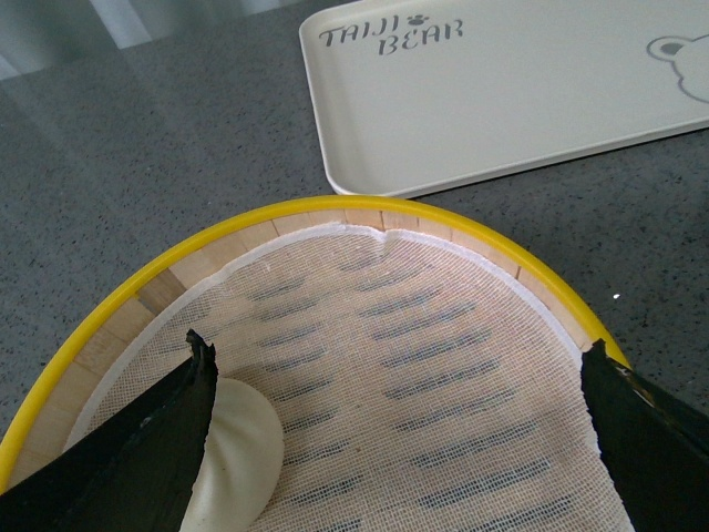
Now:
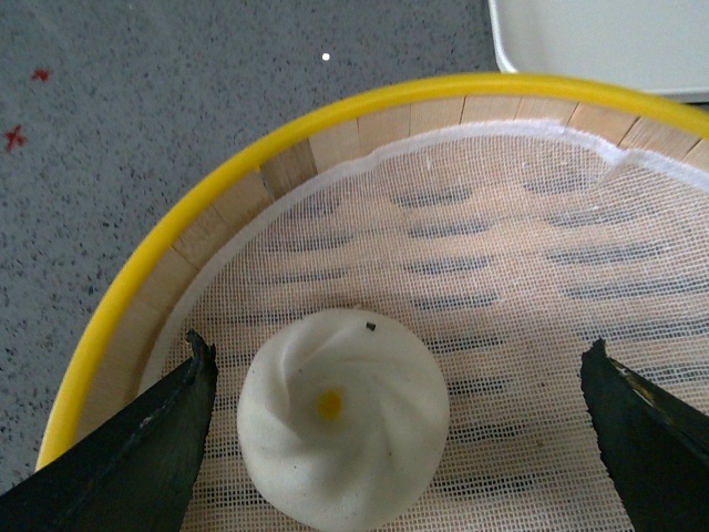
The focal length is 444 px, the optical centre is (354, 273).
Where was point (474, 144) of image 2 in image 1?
[295, 247]
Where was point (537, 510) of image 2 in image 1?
[358, 499]
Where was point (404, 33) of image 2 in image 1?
[267, 174]
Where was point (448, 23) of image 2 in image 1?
[298, 161]
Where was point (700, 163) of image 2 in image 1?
[427, 231]
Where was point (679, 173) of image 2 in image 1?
[422, 239]
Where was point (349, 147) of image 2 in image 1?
[203, 268]
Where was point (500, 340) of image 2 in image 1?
[327, 381]
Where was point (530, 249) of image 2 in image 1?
[345, 312]
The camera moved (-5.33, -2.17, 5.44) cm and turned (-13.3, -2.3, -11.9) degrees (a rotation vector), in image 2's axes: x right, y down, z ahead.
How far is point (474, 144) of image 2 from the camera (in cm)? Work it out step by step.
Same point in image 1: (295, 247)
Lens distortion: small
Corrected for the turn = (295, 247) rotated by (13.3, 2.3, 11.9) degrees = (329, 131)
Parallax in x = 329 - 474 = -145 px
Pixels from centre = 329 - 354 = -25 px
Depth = (focal length × move right - pixels from centre × move ahead) / parallax = (444 × (-5.33) - (-25) × 5.44) / (-145) = (-2366.52 - (-136)) / (-145) = -2230.52 / (-145) = 15.4 cm
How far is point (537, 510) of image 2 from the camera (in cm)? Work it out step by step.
Same point in image 1: (358, 499)
Lens distortion: small
Corrected for the turn = (358, 499) rotated by (13.3, 2.3, 11.9) degrees = (342, 380)
Parallax in x = 342 - 537 = -195 px
Pixels from centre = 342 - 354 = -12 px
Depth = (focal length × move right - pixels from centre × move ahead) / parallax = (444 × (-5.33) - (-12) × 5.44) / (-195) = (-2366.52 - (-65.28)) / (-195) = -2301.24 / (-195) = 11.8 cm
